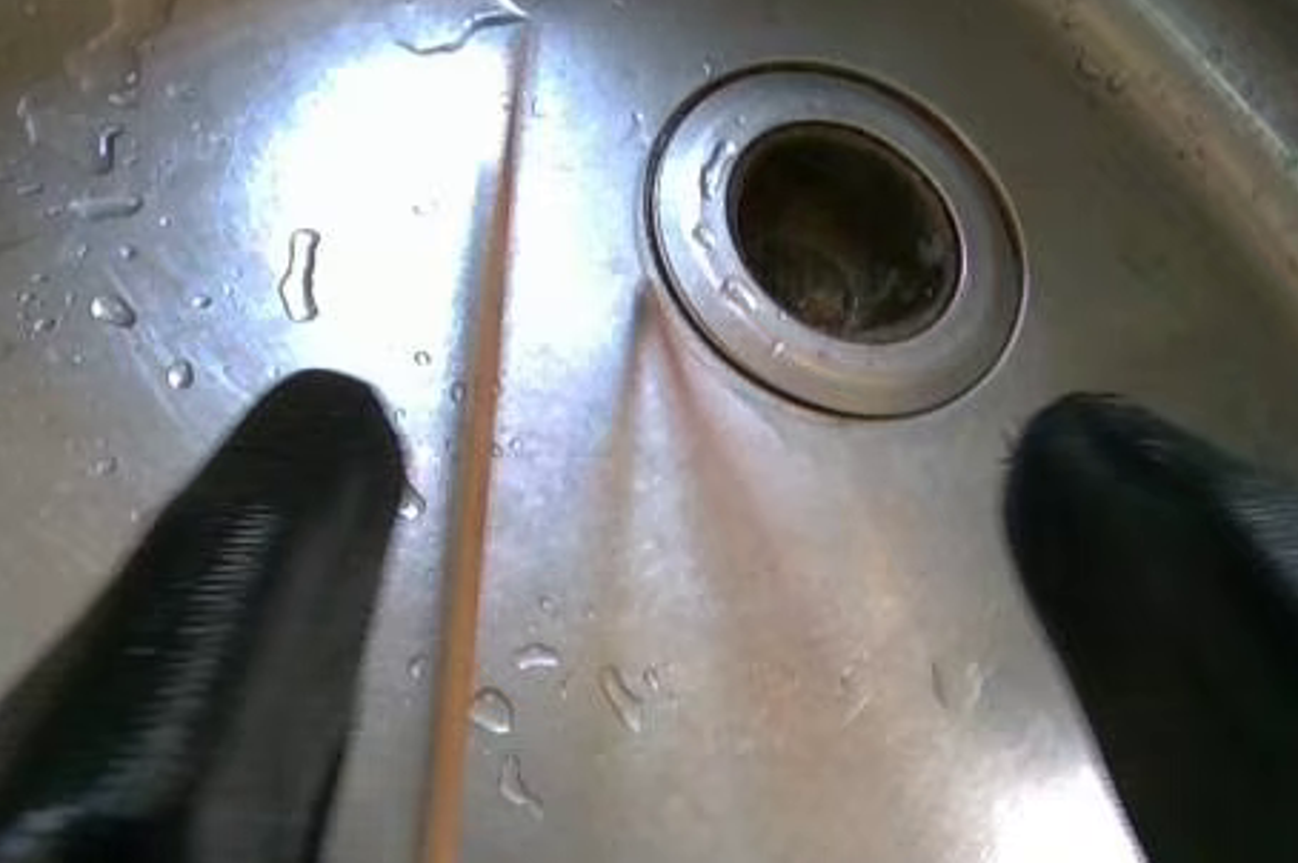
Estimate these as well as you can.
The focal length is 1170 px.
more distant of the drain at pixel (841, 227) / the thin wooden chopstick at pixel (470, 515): The drain.
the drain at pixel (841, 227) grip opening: 0.100 metres.
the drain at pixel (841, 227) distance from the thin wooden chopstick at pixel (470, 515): 0.122 metres.
